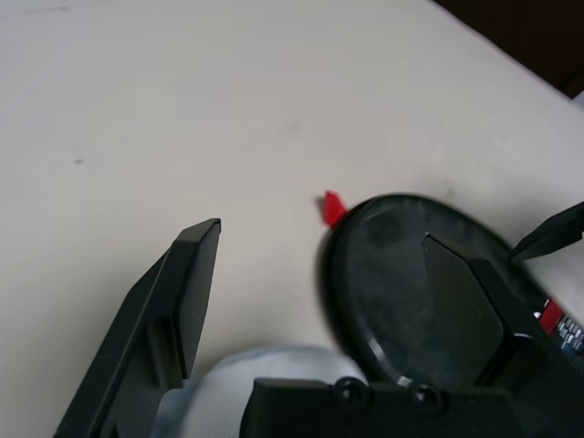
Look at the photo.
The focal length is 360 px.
viewer distance to the spot at (337, 217): 28.1 cm
viewer distance to the spot at (569, 215): 25.5 cm
measured distance the spot at (569, 215) to the spot at (337, 217): 16.5 cm
